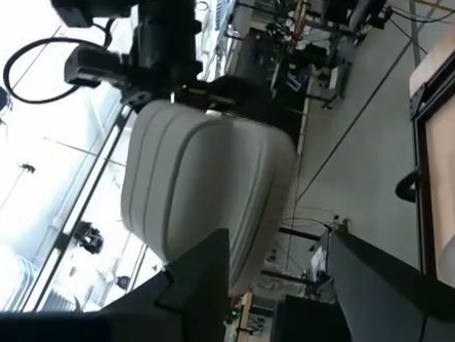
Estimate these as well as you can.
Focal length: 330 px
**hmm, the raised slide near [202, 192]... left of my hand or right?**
left

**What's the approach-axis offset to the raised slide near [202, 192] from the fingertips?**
roughly 3.1 in

